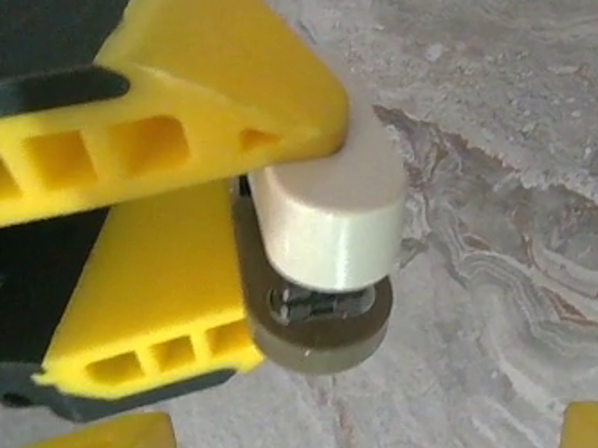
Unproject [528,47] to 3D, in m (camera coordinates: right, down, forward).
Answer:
(0.107, -0.082, 0.314)

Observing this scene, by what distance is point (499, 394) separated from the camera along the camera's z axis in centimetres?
27.1

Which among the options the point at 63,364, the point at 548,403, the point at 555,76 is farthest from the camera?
the point at 555,76

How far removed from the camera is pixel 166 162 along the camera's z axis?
105 millimetres

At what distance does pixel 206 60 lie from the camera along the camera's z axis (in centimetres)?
9.8

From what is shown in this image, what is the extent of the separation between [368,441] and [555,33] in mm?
201

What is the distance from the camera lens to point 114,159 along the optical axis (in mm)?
101

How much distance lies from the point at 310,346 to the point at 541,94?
8.70 inches

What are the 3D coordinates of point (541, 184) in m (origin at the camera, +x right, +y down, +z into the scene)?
(0.101, -0.016, 0.286)

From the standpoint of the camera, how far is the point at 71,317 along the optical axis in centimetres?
14.2

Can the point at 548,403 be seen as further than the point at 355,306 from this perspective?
Yes

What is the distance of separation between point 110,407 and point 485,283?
0.18 m

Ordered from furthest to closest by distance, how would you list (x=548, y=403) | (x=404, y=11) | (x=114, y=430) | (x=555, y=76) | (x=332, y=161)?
(x=404, y=11) > (x=555, y=76) > (x=548, y=403) > (x=332, y=161) > (x=114, y=430)

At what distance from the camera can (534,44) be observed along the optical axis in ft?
1.03

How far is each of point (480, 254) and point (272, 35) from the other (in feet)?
0.69

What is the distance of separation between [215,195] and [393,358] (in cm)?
18.5

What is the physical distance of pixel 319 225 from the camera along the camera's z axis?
103 mm

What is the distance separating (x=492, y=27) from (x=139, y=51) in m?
0.28

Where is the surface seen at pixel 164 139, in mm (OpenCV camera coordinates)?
(-20, -13, 106)

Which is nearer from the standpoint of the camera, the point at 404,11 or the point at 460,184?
the point at 460,184

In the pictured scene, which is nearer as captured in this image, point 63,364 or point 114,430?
point 114,430

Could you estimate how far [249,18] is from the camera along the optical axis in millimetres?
108

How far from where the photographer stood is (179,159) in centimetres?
10.5
